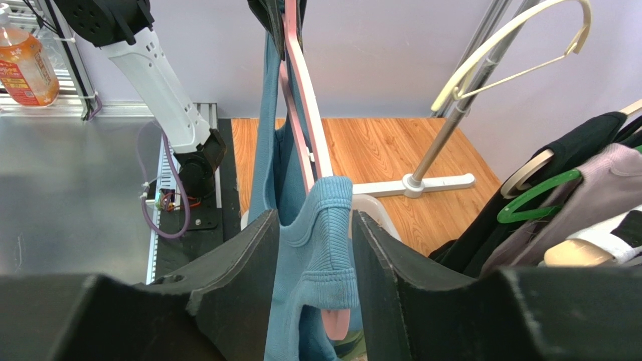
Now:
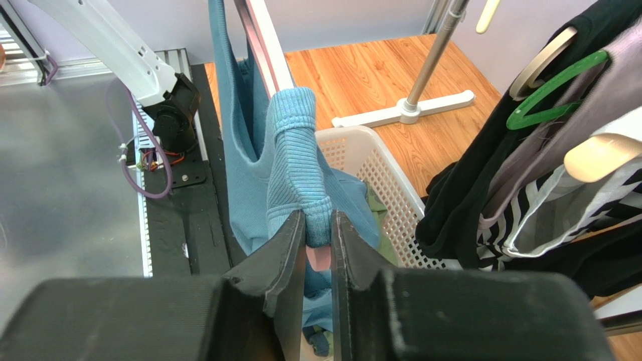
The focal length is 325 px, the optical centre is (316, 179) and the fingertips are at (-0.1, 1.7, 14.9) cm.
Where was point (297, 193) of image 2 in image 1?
[330, 260]
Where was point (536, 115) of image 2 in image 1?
[523, 213]
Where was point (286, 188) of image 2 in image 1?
[321, 256]
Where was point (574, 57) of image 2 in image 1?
[553, 172]
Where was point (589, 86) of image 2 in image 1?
[569, 194]
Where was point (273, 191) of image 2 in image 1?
[307, 256]
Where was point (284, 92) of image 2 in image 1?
[330, 178]
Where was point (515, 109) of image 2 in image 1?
[505, 207]
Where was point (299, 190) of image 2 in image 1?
[333, 258]
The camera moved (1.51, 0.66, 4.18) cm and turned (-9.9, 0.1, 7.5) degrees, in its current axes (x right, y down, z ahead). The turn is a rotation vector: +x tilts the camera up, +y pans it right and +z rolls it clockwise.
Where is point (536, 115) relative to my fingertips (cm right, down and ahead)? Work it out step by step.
Match in image 1: (523, 213)
Lens distortion: small, but the point shifts too little to triangulate reliably
Depth by eye ≈ 26.5 cm
Right of the camera ≈ 18.2 cm
Down from the camera ≈ -5.3 cm
From the fingertips = (right, down, depth) − fingertips = (18.2, -5.3, 26.5) − (-0.1, 1.7, 14.9) = (18.3, -7.0, 11.6) cm
Between the fingers? no
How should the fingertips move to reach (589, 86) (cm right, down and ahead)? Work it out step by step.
Match in image 1: (569, 194)
Lens distortion: small
Corrected for the turn = (569, 194) rotated by (9.9, -0.1, -7.5) degrees = (568, 104)
Shift in x = 568 − 589 = -21 px
Pixels from centre = 568 − 316 = 252 px
Depth = (focal length × move right − pixels from centre × move ahead) ÷ shift = (325 × 1.51 − 252 × 4.18) ÷ (-21) = (490.75 − 1053.36) ÷ (-21) = -562.61 ÷ (-21) = 26.8 cm
Right of the camera ≈ 22.9 cm
Down from the camera ≈ -7.8 cm
From the fingertips = (right, down, depth) − fingertips = (22.9, -7.8, 26.8) − (-0.1, 1.7, 14.9) = (23.0, -9.5, 11.9) cm
Between the fingers? no
